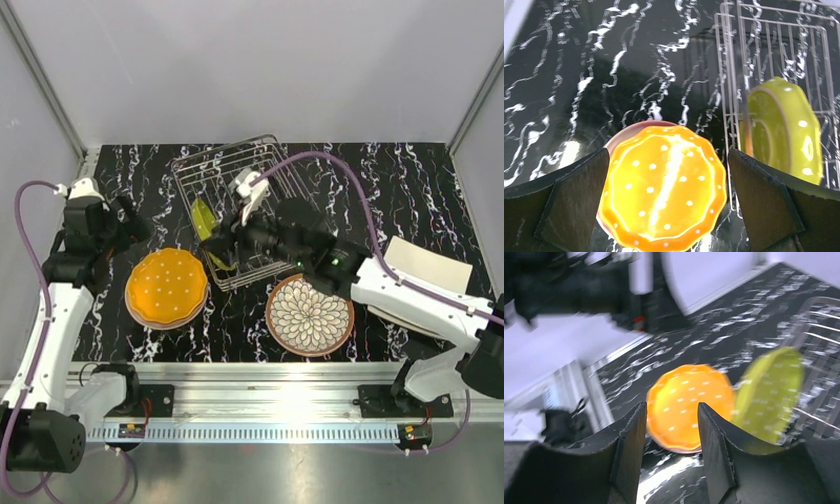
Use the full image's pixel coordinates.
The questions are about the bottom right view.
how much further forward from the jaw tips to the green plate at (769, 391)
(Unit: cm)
10.6 centimetres
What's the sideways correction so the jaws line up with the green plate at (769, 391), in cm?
Right: 14.8 centimetres
